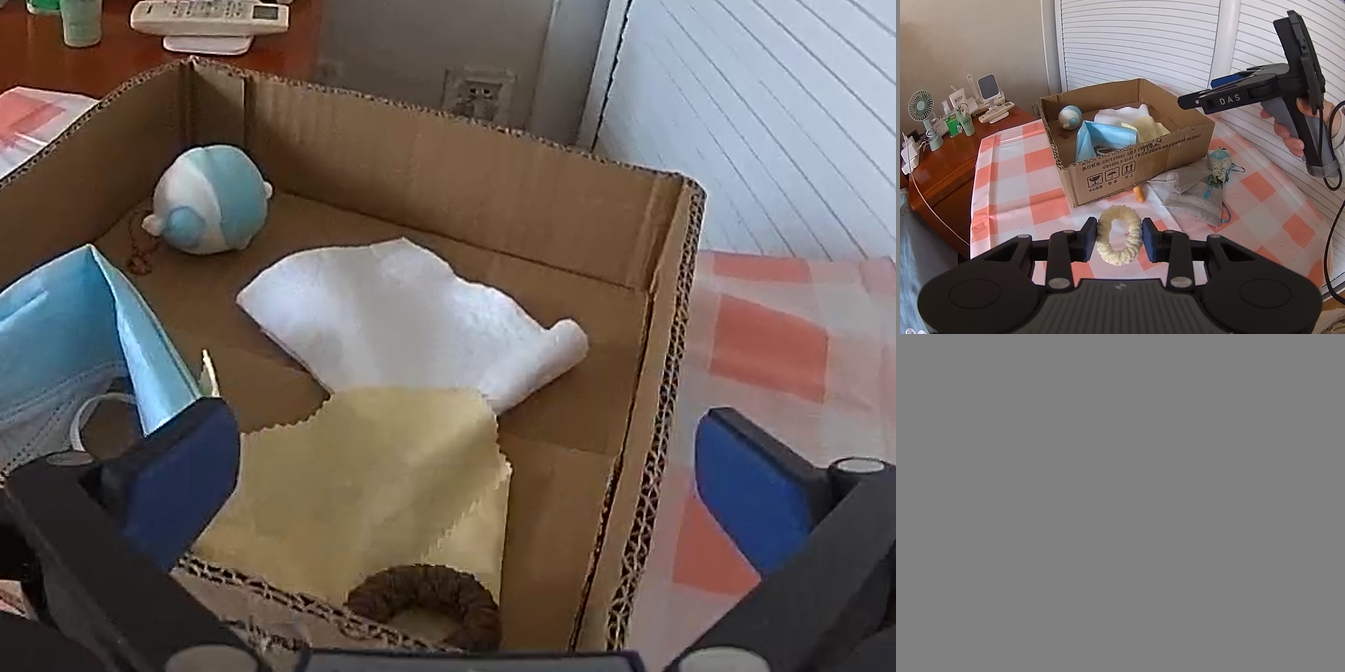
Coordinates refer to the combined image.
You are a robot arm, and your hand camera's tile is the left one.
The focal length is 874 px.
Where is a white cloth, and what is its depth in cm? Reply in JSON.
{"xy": [419, 315], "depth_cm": 33.5}
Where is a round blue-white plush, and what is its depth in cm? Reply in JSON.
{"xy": [211, 201], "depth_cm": 33.7}
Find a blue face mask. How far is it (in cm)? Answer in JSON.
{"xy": [34, 362], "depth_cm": 25.2}
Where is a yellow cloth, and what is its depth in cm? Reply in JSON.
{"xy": [384, 478], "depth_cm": 26.1}
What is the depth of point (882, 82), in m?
0.476
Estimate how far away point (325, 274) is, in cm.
33.3
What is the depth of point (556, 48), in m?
1.005
